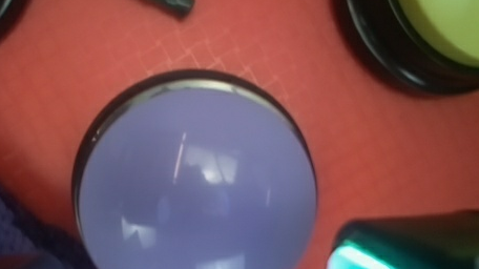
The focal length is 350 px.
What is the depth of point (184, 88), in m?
0.101
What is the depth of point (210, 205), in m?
0.099
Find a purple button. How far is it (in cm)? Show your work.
Position in the image: (195, 207)
Opposite edges: (79, 229), (309, 163)
Size in the image = √((309 - 79)² + (229 - 163)²) = 239 px
Actual size ≈ 7.2 cm
Distance = focal length × actual size / size in the image = 350 × 7.2 / 239 = 10.5 cm
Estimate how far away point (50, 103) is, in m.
0.125
